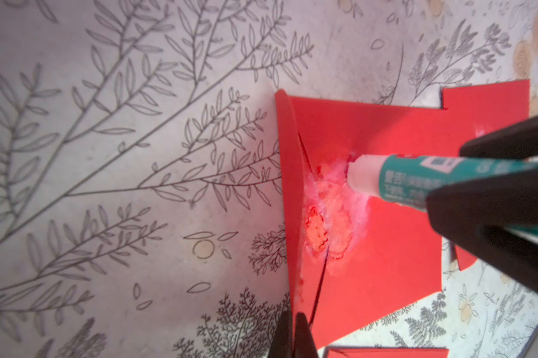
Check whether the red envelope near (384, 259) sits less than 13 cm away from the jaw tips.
Yep

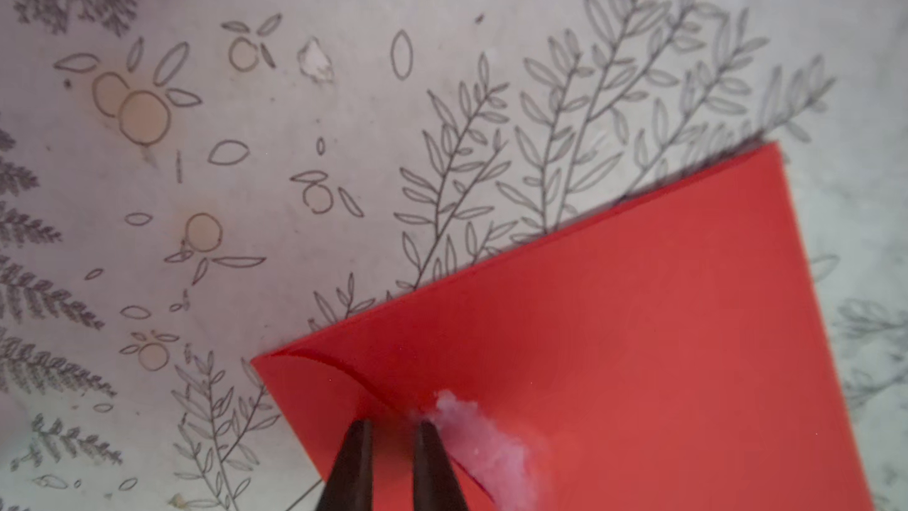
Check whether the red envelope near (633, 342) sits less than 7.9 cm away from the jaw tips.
Yep

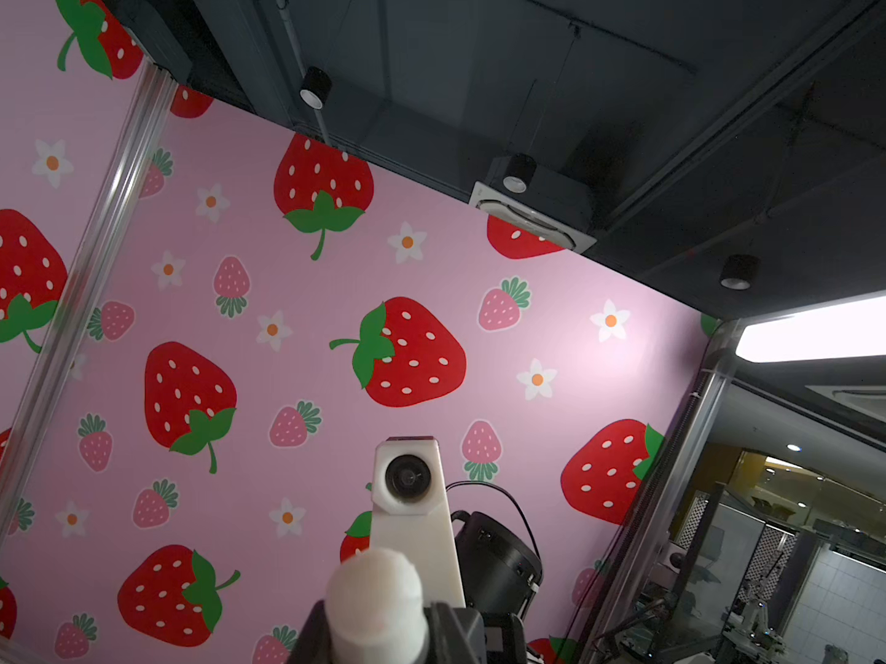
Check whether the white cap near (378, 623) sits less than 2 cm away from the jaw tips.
Nope

